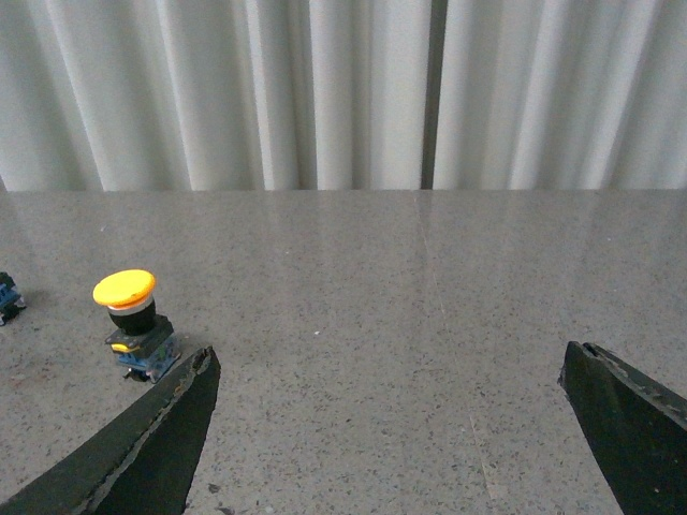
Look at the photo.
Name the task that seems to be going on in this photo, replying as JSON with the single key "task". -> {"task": "moving a gripper over a table with small objects on it"}
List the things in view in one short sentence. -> A yellow-topped object with a black and blue base, part of another dark blue object, a speckled grey surface, a pale curtain and two black gripper fingers are in view.
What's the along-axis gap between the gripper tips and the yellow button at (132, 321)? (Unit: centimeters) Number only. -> 15.4
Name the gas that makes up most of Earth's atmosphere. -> Nitrogen
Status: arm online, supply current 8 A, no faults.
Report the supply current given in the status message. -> 8 A
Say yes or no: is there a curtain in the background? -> Yes, there is.
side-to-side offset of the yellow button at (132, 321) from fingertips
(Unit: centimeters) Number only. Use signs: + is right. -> -15.3
